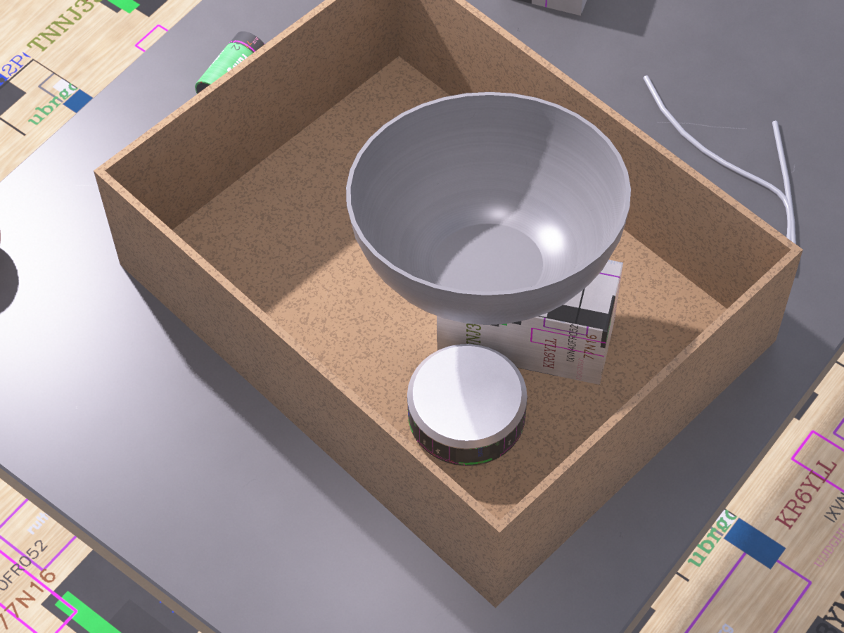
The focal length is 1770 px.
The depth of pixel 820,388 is 2.30 meters.
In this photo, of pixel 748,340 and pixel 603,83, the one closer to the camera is pixel 748,340.
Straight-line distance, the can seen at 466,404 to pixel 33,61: 1.56 meters.
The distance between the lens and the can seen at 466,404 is 1.25 meters.
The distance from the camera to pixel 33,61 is 2.62 meters.
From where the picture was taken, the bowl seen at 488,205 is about 1.28 meters away.
